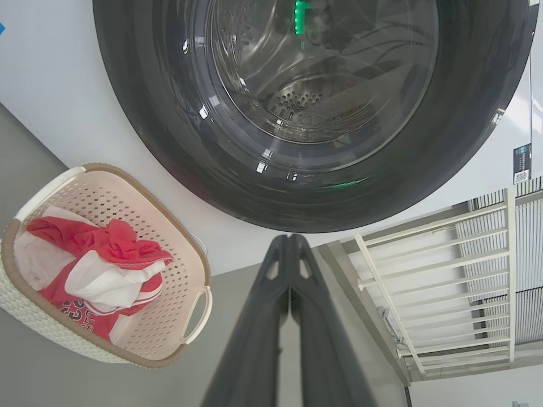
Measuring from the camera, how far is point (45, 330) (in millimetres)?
346

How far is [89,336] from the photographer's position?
0.337 meters

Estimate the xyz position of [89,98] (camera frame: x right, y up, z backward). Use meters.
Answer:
(-0.268, 0.155, -0.413)

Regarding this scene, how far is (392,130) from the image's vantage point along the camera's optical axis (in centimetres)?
37.0

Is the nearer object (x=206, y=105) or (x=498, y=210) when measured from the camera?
(x=206, y=105)

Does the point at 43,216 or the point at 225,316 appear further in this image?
the point at 225,316

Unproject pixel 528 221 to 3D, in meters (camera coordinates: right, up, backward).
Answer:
(1.465, -0.104, -1.446)

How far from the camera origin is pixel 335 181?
41.5 centimetres

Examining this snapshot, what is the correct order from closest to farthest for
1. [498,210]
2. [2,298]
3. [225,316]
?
[2,298], [225,316], [498,210]

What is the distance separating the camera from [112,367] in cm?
47.5

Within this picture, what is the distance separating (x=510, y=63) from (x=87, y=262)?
1.839 ft

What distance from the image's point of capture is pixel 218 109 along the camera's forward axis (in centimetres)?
41.4

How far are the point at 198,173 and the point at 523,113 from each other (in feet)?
1.519

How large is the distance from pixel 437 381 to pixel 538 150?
2564 millimetres

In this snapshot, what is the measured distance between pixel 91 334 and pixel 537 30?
25.10 inches

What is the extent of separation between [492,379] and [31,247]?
2959mm

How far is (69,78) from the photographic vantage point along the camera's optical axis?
1.308 feet

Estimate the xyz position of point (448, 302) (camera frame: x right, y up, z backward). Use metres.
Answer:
(1.225, -0.688, -1.820)

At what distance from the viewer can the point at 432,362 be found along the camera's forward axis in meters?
2.154

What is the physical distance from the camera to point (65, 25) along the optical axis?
1.155 ft

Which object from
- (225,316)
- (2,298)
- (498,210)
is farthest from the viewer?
(498,210)

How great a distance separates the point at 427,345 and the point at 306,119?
2.390 meters

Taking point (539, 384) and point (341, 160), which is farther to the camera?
point (539, 384)
